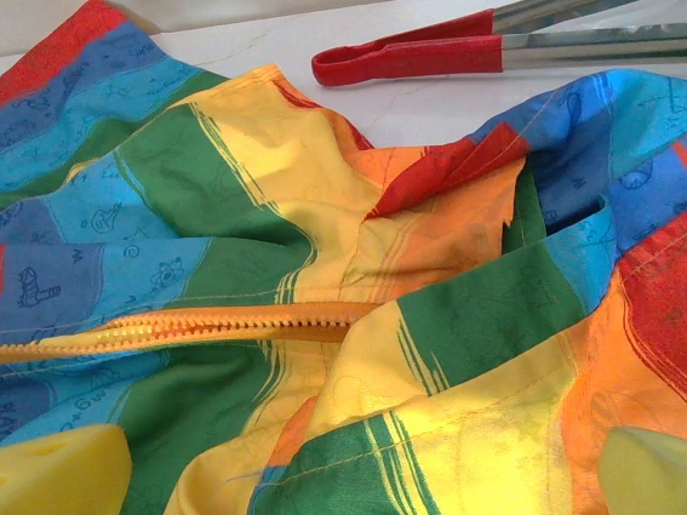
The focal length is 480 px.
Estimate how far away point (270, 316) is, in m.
0.18
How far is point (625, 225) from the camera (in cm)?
19.5
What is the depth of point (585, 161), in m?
0.22
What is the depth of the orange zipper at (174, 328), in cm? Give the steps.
Physical size ~ 1.4 cm
Edges: (173, 310), (176, 345)
Size in pixels = sqrt((176 - 173)**2 + (345 - 310)**2) = 35 px
Depth = focal length * physical size / size in pixels = 480 * 1.4 / 35 = 19.2 cm
